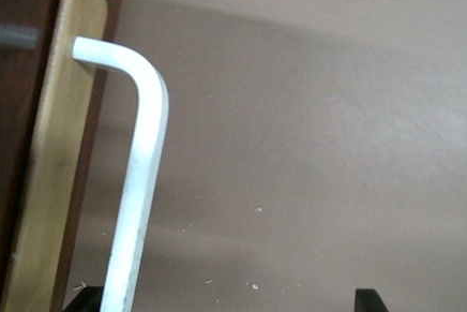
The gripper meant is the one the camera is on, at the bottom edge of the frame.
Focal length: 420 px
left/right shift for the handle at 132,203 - 0.029 m left
